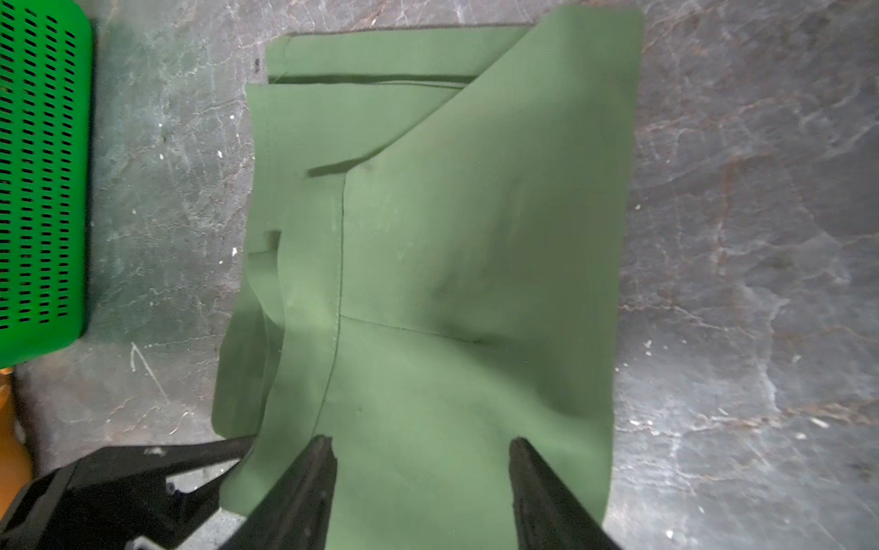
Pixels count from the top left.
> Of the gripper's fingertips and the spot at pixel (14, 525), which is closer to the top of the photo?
the gripper's fingertips
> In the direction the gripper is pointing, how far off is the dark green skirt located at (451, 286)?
approx. 2.6 inches
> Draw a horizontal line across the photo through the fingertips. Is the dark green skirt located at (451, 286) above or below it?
above
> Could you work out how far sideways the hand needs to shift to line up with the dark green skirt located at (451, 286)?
0.5 inches right
